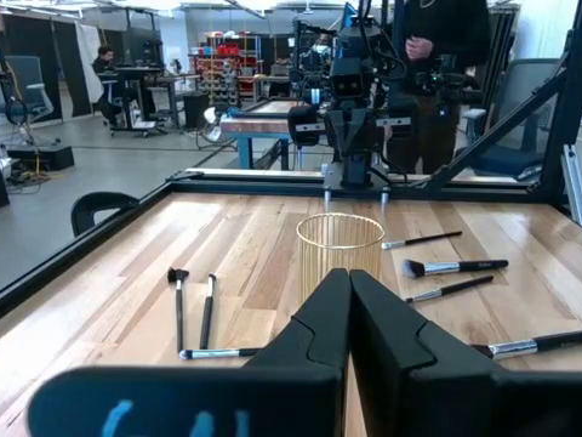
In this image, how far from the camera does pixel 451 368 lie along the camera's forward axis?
56 millimetres

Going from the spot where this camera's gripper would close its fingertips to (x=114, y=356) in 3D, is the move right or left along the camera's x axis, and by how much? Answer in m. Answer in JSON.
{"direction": "left", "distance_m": 0.170}

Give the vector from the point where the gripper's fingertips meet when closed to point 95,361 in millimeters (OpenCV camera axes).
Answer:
(-183, 101, 234)

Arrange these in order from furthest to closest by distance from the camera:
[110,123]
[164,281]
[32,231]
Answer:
[110,123] > [32,231] > [164,281]

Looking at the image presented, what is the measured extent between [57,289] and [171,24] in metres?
4.980

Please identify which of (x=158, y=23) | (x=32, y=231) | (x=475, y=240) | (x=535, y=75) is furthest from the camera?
(x=158, y=23)

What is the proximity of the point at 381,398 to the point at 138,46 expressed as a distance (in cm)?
534.1

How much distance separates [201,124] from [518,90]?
3.654 m

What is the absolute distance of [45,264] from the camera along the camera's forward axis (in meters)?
0.478

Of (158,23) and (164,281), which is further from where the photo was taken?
(158,23)

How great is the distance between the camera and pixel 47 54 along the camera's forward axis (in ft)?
14.420

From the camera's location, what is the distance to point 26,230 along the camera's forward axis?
2.765 metres

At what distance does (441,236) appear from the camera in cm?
56.2

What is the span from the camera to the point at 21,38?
160.75 inches

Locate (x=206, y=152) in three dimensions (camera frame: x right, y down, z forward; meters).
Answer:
(-0.958, -0.758, 4.592)

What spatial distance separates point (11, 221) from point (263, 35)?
3173 mm

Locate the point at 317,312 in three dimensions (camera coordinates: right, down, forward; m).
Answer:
(0.005, 0.018, 0.077)

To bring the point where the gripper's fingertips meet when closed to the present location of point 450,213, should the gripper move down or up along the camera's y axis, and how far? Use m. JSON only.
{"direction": "up", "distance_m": 0.029}

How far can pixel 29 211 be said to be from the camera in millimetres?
3081

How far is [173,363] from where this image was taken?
337 mm

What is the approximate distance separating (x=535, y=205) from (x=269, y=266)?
513 millimetres

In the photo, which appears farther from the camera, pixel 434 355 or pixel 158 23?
pixel 158 23

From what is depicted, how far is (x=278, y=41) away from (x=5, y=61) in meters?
2.662

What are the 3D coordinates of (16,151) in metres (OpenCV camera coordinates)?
(-2.578, -0.634, 3.858)

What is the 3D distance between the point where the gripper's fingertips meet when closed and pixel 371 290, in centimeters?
2.0

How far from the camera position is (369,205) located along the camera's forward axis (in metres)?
0.693

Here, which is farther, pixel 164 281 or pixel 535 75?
pixel 535 75
